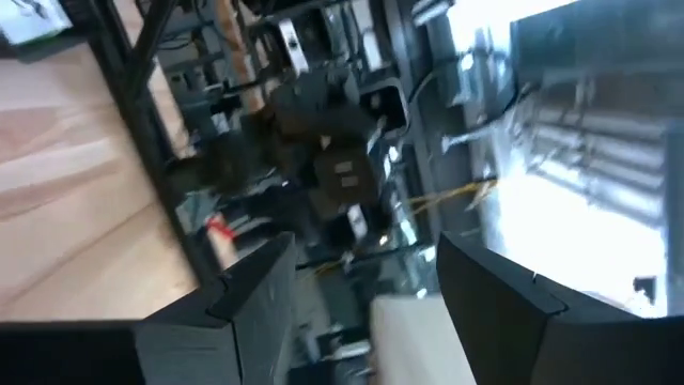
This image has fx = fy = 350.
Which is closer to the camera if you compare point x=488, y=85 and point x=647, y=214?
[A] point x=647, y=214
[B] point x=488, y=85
A
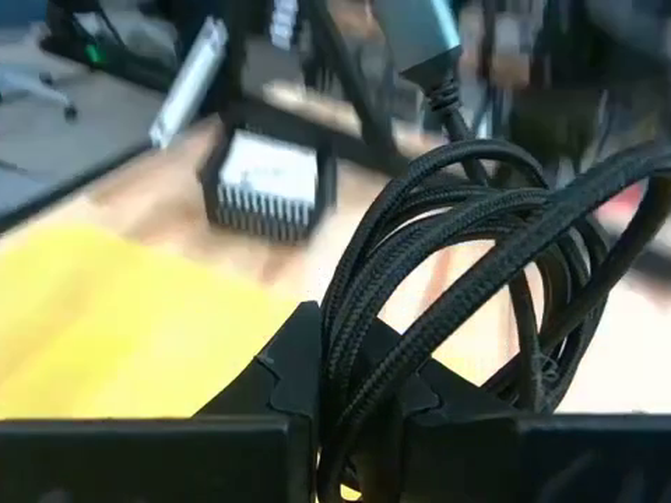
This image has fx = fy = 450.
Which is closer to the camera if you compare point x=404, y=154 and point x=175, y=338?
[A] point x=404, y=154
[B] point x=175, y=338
B
